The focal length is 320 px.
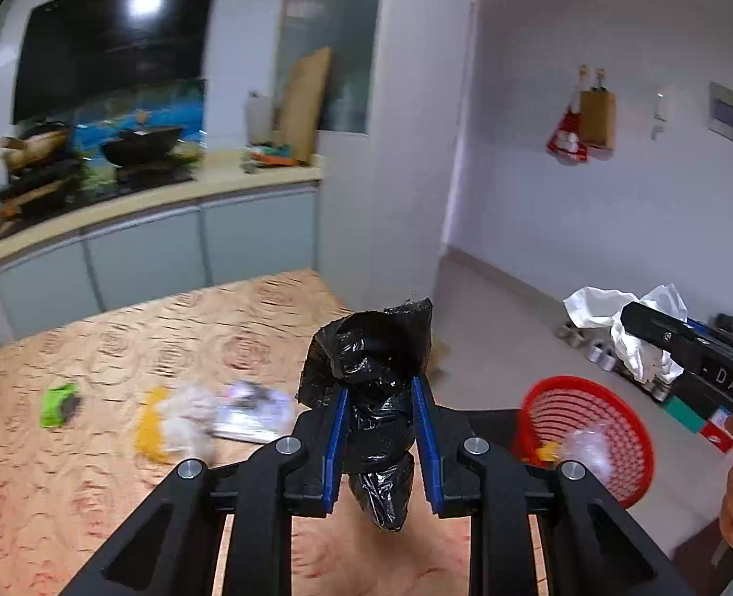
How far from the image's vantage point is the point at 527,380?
4.199ft

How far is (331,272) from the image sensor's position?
3.494 feet

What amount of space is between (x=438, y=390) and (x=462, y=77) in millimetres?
1124

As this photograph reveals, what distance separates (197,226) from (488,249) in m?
1.900

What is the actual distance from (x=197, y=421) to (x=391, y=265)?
2.555 feet

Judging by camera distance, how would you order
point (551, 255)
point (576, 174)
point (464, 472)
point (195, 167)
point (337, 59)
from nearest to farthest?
1. point (464, 472)
2. point (337, 59)
3. point (195, 167)
4. point (576, 174)
5. point (551, 255)

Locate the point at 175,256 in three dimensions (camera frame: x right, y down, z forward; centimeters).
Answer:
(-54.8, -12.0, 80.4)

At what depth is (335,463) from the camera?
2.91 inches

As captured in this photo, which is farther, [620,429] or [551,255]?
[551,255]

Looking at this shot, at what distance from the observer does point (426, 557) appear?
178 mm

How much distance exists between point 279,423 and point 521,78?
2.208m

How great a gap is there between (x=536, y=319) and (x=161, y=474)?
1939 mm

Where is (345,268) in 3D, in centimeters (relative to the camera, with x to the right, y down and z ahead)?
(-6.6, -8.9, 99.1)

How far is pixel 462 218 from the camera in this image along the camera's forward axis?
2264mm

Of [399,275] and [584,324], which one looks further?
[399,275]

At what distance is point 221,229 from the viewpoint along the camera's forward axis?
0.861 m

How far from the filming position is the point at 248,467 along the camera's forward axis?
0.067 meters

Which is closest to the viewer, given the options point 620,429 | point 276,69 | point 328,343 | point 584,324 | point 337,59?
point 328,343

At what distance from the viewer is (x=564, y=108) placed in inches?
53.58

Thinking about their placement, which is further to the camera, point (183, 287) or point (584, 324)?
point (183, 287)

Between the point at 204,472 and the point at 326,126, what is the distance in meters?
1.013

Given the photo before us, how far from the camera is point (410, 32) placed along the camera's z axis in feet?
1.987

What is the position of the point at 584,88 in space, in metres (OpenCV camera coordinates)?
(1.207, -1.195, 1.205)
